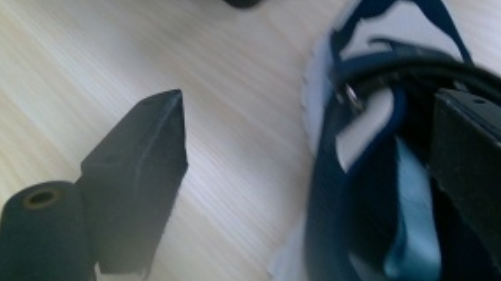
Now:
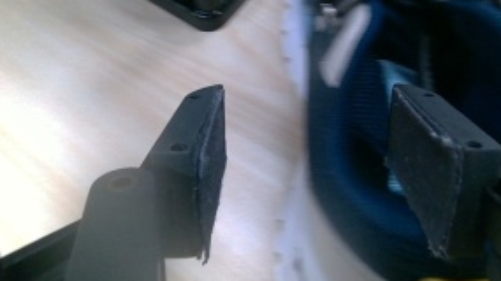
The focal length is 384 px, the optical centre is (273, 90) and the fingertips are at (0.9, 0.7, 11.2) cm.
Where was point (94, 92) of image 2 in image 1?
[137, 49]
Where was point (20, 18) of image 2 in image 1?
out of view
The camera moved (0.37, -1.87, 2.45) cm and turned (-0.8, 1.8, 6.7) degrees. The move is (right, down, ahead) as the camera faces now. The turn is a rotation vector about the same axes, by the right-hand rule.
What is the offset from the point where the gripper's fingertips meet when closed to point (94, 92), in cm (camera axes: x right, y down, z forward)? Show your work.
Match in image 1: (137, 49)
Lens distortion: small
With the camera's turn undone = (137, 49) rotated by (0.8, -1.8, -6.7) degrees = (119, 60)
Disparity in y = 60 - 92 = -32 px
Pixels from centre = 60 - 90 = -30 px
Depth = (focal length * move down - pixels from centre * move ahead) / disparity = (384 * (-1.87) - (-30) * 2.45) / (-32) = (-718.08 - (-73.5)) / (-32) = -644.58 / (-32) = 20.1 cm
Right of the camera = (x - centre x) * depth / focal length = (94 - 273) * 20.1 / 384 = -9.4 cm
Down from the camera = (y - centre y) * depth / focal length = (92 - 90) * 20.1 / 384 = 0.1 cm
Offset = (right, down, depth) - fingertips = (-9.4, 0.1, 20.1) - (0.9, 0.7, 11.2) = (-10.3, -0.6, 8.9) cm
Would closing now pinch that exact spot? no
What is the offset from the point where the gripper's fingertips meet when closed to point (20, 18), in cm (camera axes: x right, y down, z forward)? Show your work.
Match in image 1: out of view, so can't triangulate
Estimated depth: about 23.0 cm
Right of the camera: about -15.4 cm
Down from the camera: about -4.4 cm
Offset = (right, down, depth) - fingertips = (-15.4, -4.4, 23.0) - (0.9, 0.7, 11.2) = (-16.3, -5.1, 11.8) cm
Would closing now pinch that exact spot? no
